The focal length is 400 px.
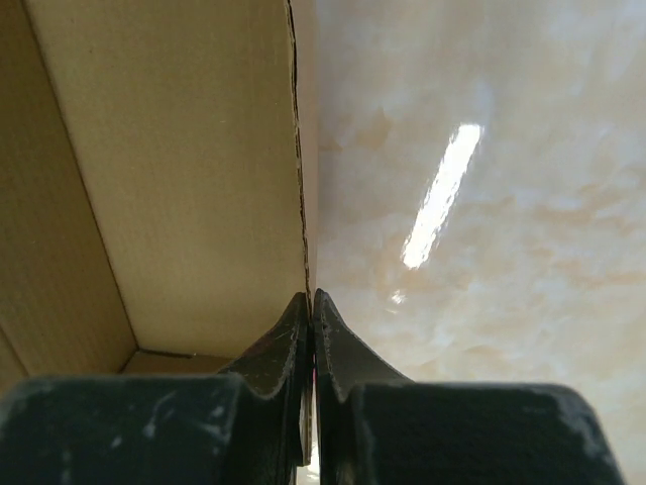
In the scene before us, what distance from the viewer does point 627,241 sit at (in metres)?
0.20

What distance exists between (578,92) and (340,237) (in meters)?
0.13

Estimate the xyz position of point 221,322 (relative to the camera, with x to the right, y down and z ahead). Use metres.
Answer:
(-0.053, 0.040, 0.206)

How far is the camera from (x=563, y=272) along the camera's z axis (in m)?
0.21

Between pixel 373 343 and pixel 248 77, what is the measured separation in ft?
0.55

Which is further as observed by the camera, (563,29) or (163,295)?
(163,295)

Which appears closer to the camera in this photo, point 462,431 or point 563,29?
point 462,431

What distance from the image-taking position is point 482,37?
17.6 centimetres

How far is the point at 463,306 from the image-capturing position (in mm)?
230

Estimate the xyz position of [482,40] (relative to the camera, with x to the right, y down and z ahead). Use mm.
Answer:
(72, -92, 176)

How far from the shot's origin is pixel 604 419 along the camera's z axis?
252 millimetres

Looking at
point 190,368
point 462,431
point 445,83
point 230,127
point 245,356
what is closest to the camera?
point 462,431

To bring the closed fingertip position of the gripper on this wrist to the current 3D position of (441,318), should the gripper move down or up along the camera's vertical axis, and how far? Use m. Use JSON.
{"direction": "down", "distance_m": 0.023}

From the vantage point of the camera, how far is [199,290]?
201 millimetres

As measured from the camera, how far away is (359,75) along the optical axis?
0.613ft

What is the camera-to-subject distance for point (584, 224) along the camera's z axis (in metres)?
0.20

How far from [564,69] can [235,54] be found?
146mm

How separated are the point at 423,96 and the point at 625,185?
0.11 metres

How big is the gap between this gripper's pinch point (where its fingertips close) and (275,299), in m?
0.05

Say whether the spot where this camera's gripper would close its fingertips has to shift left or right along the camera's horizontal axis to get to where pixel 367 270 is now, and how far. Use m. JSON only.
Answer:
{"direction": "right", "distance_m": 0.029}

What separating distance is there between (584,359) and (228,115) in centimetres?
24.3

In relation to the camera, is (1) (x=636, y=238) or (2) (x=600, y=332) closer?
(1) (x=636, y=238)

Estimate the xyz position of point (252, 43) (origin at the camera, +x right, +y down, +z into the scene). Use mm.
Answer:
(-27, -76, 149)

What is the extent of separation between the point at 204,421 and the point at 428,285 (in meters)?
0.21

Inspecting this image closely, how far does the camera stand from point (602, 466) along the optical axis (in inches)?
1.18

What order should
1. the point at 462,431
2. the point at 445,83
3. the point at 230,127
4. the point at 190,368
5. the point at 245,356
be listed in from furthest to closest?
the point at 190,368
the point at 445,83
the point at 230,127
the point at 245,356
the point at 462,431

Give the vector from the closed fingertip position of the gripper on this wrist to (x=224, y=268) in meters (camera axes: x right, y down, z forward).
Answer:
(-0.044, -0.009, 0.045)
